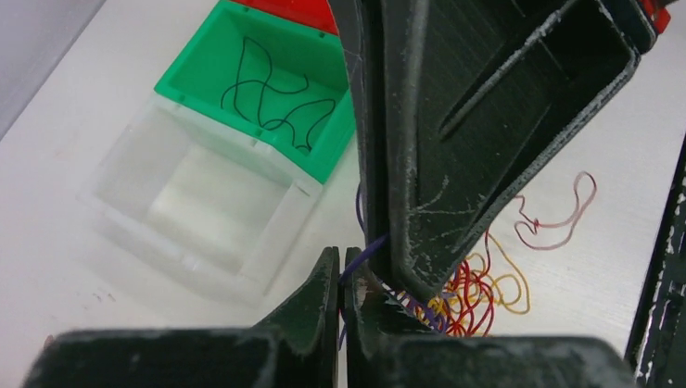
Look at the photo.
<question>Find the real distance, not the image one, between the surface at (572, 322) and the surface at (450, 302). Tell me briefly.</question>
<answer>~102 millimeters</answer>
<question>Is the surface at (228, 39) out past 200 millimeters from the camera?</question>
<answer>Yes</answer>
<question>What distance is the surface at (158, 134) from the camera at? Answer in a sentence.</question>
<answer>It's roughly 397 millimeters from the lens.</answer>
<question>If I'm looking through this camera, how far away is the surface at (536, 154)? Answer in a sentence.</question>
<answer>It's about 95 millimeters away.</answer>
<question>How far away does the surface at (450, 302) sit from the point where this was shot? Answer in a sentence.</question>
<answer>It's about 343 millimeters away.</answer>
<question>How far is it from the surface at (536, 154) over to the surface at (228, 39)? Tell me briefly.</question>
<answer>Roughly 405 millimeters.</answer>
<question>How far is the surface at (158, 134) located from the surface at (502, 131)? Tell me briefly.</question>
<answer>376 millimeters or so.</answer>
